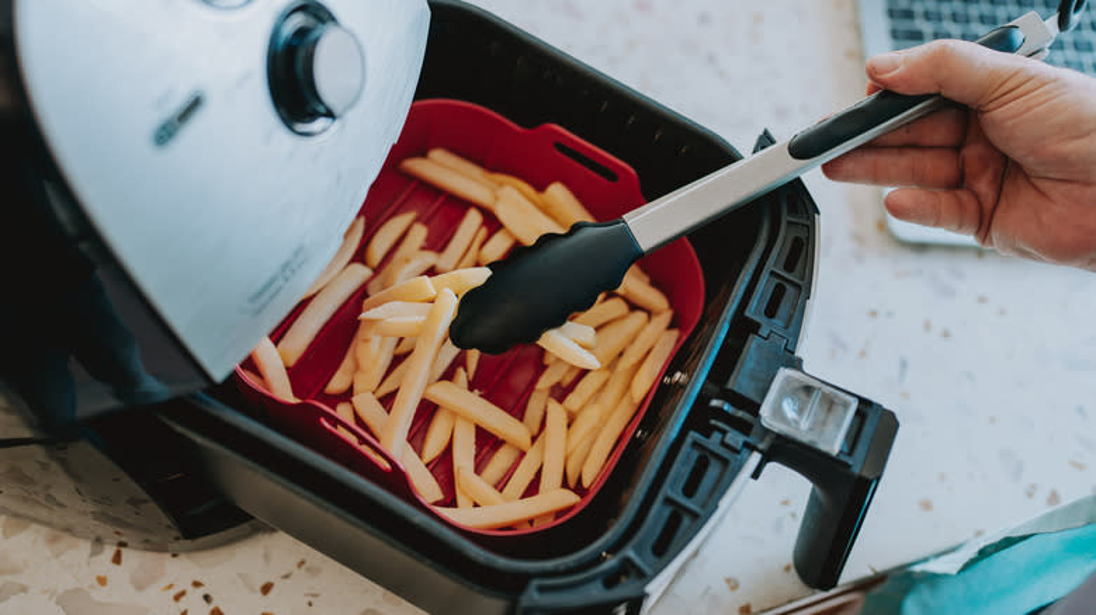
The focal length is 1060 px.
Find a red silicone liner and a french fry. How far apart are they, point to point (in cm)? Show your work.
Red silicone liner: pixel (441, 222), depth ≈ 54.0 cm
French fry: pixel (418, 372), depth ≈ 44.1 cm
Difference across the image ≈ 7.0 cm
Depth difference = 54.0 - 44.1 = 9.9 cm
Straight-line distance = √(difference across the image² + depth difference²) = √(7.0² + 9.9²) = 12.1 cm
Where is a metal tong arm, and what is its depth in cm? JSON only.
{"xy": [810, 146], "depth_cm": 43.2}
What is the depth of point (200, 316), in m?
0.322
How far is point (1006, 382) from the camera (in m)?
0.554
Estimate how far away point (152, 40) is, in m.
0.303
